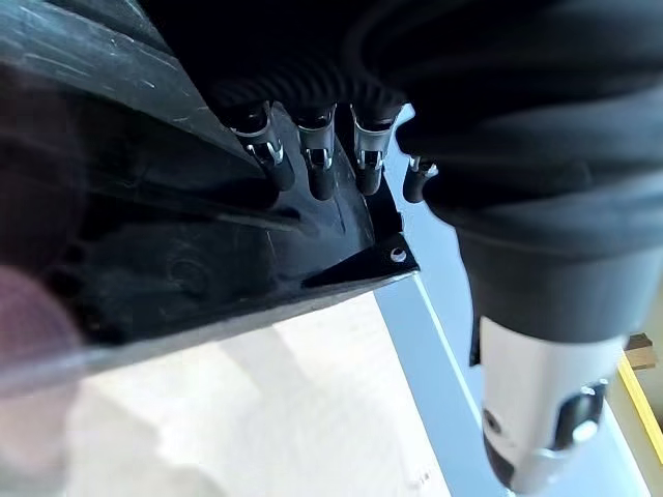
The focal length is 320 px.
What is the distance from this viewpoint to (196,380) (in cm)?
14.8

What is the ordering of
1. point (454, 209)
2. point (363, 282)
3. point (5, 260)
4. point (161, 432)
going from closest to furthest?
point (454, 209) < point (5, 260) < point (161, 432) < point (363, 282)

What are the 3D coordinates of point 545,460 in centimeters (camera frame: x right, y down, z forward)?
(4.7, 4.4, 7.3)

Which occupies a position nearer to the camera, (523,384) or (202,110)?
(523,384)

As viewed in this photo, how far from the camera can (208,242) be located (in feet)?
0.49

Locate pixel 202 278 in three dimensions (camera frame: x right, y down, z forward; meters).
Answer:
(-0.060, 0.005, 0.143)

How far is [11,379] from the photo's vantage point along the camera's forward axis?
9.1cm

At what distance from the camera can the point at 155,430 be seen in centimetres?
12.8

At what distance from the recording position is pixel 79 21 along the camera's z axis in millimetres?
135

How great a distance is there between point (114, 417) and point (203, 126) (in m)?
0.13

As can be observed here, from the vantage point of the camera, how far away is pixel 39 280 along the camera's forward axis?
0.09 meters

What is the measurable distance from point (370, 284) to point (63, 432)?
143 millimetres

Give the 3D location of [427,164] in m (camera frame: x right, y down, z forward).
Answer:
(0.032, -0.037, 0.116)

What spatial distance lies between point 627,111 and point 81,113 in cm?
15.7

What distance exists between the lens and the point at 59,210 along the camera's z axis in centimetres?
10.1

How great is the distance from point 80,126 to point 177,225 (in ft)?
0.15

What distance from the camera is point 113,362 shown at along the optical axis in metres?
0.11

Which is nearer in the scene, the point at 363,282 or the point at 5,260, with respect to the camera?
the point at 5,260

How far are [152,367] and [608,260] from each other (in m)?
0.15

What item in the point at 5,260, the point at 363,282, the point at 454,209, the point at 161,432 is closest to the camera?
the point at 454,209

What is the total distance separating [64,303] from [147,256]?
2.8 cm

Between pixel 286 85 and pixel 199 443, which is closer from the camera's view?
pixel 286 85

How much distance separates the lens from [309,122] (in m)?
0.12
